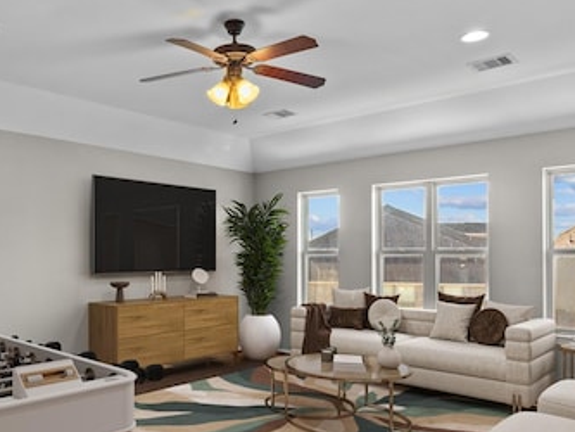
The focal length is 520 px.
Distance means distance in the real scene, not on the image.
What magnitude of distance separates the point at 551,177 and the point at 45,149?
491 cm

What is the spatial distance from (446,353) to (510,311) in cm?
76

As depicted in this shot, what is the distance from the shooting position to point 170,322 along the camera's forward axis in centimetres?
547

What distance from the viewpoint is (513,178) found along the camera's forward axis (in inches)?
226

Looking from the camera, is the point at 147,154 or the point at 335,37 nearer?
the point at 335,37

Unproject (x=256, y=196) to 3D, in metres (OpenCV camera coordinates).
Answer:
(-0.48, -0.27, 7.56)

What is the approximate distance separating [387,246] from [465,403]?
7.09 ft

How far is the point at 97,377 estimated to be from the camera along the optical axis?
187cm

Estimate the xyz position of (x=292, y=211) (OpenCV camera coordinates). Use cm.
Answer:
(3, -4, 721)

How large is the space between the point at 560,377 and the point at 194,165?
4403 millimetres

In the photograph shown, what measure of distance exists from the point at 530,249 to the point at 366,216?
1746 millimetres

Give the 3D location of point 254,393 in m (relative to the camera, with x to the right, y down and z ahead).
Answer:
(-0.32, 1.67, 4.80)

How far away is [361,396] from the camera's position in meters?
4.84

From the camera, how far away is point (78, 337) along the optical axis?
16.5 ft

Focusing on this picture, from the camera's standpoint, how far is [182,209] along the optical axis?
6259mm

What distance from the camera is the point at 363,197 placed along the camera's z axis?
665 centimetres

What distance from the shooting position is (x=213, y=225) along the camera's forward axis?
669 cm

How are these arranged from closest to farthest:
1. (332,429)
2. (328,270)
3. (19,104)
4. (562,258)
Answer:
(332,429) → (19,104) → (562,258) → (328,270)

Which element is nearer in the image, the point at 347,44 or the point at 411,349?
the point at 347,44

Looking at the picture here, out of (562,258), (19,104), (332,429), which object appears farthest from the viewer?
(562,258)

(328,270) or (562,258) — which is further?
(328,270)

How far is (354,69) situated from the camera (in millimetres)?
4613

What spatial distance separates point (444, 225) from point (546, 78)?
1.80 metres
